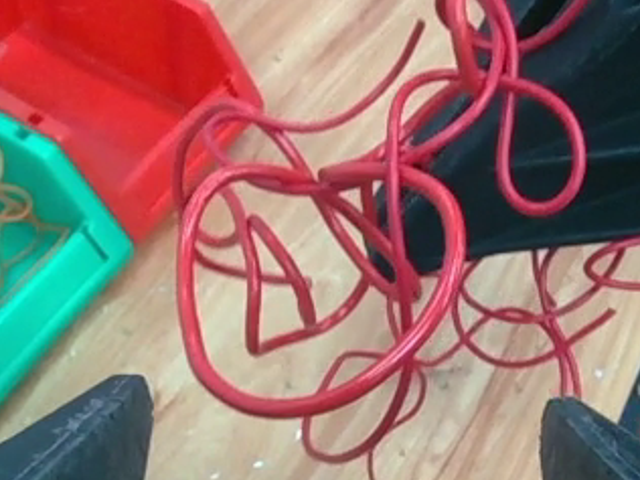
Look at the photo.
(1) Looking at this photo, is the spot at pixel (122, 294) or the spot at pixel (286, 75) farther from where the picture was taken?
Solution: spot at pixel (286, 75)
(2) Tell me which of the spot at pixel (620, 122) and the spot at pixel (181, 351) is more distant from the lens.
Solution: spot at pixel (181, 351)
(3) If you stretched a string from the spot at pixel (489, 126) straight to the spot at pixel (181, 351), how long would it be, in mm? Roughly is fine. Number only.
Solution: 300
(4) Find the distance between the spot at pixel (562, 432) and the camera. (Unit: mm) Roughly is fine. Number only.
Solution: 134
